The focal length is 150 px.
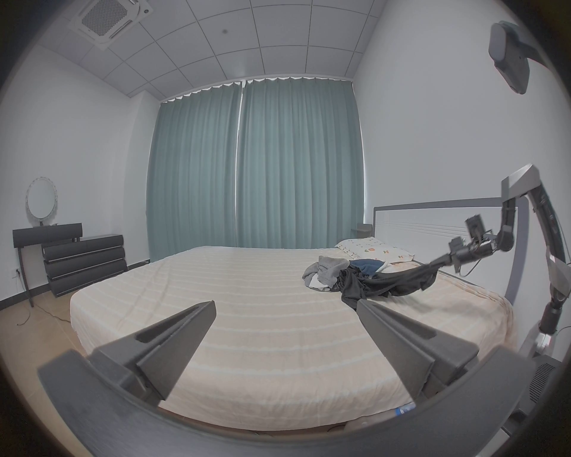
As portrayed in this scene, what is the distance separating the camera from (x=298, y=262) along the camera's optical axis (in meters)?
1.158

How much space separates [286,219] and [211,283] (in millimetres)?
1353

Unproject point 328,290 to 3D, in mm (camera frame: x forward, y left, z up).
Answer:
(683, -207, -290)

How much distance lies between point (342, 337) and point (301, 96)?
2642 mm

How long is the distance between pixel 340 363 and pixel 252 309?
36.2cm

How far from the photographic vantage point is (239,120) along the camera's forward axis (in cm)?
186.7

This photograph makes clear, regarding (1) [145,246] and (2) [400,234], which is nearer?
(2) [400,234]

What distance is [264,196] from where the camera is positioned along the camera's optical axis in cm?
194.8

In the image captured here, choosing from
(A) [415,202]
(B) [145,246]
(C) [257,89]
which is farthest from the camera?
(B) [145,246]

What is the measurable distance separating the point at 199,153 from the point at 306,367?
252.6cm

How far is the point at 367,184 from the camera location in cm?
178.4

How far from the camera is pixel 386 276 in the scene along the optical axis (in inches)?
23.01

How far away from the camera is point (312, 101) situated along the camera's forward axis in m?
1.806

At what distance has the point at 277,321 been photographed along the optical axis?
47.5 cm

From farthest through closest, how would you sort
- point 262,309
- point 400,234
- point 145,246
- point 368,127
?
point 145,246 → point 368,127 → point 400,234 → point 262,309

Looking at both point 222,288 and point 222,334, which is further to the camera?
point 222,288

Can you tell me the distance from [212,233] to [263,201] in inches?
32.63

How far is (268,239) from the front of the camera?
1992 millimetres

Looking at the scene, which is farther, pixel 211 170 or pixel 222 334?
pixel 211 170

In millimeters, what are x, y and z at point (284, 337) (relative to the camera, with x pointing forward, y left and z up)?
(397, 0, -322)

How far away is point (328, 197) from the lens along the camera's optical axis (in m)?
1.932

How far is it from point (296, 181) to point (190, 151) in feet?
5.415

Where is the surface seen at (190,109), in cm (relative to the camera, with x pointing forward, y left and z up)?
(187.1, 154.1, 194.5)
